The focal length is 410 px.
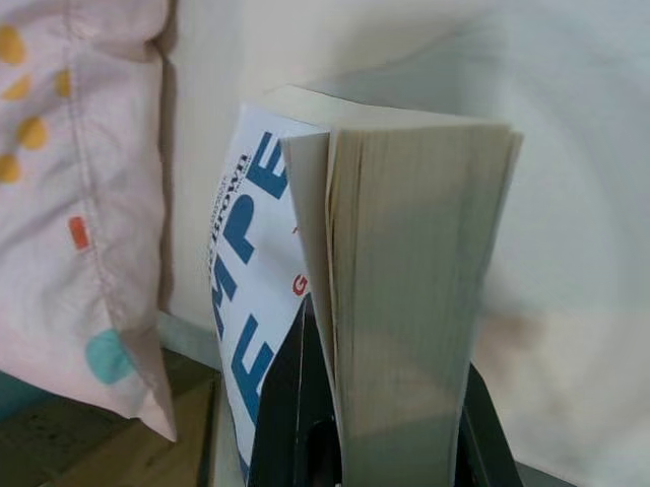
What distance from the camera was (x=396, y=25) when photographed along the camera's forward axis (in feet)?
0.712

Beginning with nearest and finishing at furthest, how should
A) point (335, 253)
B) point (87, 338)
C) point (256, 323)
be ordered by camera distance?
point (335, 253) < point (256, 323) < point (87, 338)

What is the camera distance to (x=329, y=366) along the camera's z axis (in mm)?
63

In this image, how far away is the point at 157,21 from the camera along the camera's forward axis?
0.264m

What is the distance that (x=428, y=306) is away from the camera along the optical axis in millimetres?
62

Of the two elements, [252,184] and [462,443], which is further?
[252,184]

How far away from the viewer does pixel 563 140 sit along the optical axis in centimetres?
18.8

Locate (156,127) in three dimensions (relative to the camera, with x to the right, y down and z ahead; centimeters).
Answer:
(-12.2, -8.0, 29.7)

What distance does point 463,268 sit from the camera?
0.203 ft

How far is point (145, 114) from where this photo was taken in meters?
0.278

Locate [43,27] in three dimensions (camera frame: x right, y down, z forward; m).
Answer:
(-0.150, -0.111, 0.217)

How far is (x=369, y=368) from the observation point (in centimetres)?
6.2

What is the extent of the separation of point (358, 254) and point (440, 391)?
0.026m

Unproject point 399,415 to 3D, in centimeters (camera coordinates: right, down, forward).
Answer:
(1.1, 2.8, 6.4)

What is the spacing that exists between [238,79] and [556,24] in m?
0.190

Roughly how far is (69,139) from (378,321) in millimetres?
247

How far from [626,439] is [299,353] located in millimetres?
211

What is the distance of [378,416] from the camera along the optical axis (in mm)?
63

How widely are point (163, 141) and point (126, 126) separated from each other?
0.066 meters

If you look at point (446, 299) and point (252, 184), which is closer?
point (446, 299)

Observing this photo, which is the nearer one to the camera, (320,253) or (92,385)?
(320,253)

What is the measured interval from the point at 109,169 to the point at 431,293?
0.260 metres

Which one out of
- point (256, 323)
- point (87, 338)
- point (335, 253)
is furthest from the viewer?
point (87, 338)
